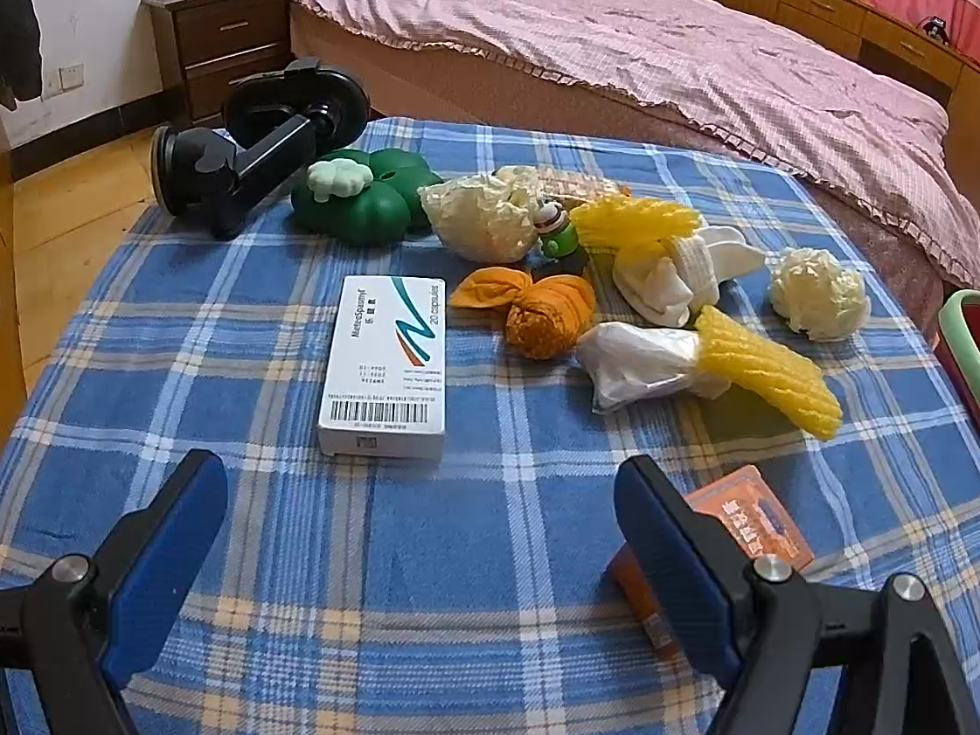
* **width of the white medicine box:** 49 millimeters
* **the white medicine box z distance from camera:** 223 millimeters
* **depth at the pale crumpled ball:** 240 millimeters
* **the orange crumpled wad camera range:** 240 millimeters
